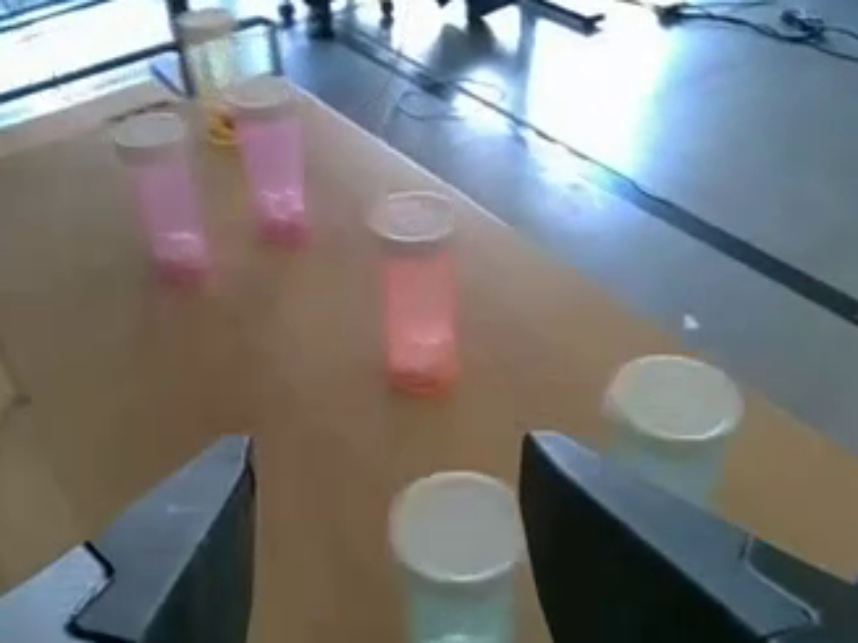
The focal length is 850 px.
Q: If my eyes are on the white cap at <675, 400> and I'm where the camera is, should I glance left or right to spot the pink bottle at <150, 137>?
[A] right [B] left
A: B
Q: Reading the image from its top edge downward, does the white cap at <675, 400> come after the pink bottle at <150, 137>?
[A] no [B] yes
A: B
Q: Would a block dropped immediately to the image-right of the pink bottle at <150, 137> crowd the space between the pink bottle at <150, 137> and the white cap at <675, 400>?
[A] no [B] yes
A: B
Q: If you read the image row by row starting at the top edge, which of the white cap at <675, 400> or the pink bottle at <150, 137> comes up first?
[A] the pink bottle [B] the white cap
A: A
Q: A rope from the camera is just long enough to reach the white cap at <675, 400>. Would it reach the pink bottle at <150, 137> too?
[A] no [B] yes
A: A
